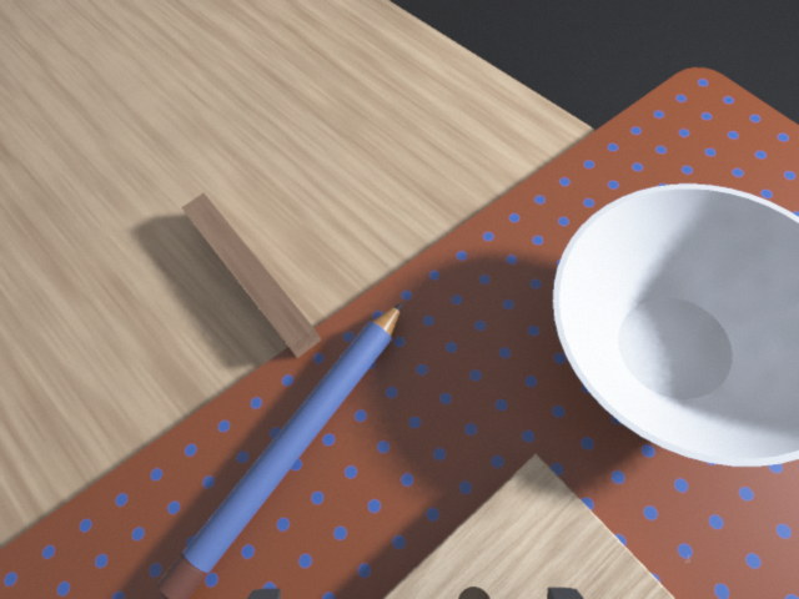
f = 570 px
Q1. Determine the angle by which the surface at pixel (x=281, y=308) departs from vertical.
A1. 90°

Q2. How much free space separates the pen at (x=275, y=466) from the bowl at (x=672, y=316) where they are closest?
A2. 57 millimeters

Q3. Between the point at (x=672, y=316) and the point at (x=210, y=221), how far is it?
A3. 174 millimeters

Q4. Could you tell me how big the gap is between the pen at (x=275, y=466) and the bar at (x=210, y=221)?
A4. 12 millimeters

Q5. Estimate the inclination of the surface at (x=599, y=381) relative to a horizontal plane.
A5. 54°

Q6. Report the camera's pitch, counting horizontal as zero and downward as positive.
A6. 64°

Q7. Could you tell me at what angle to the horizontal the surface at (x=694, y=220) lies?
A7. 53°

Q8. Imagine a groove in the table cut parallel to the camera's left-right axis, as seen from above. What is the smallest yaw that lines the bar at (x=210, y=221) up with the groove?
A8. 51°

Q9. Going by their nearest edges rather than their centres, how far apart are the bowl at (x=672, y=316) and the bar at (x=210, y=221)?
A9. 82 millimeters

